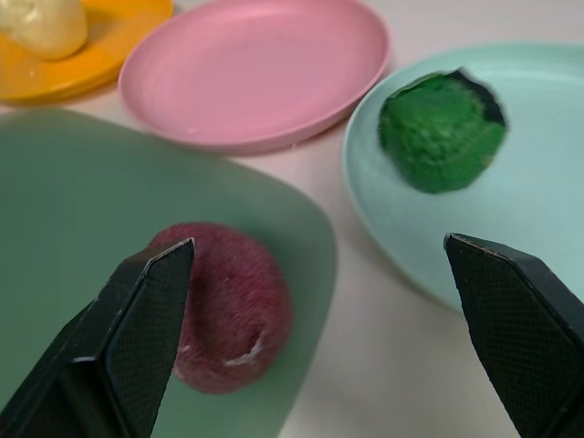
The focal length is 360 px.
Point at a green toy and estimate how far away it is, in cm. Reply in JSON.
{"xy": [443, 127], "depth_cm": 16.4}
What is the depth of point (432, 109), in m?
0.168
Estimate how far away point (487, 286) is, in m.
0.081
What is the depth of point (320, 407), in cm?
13.9
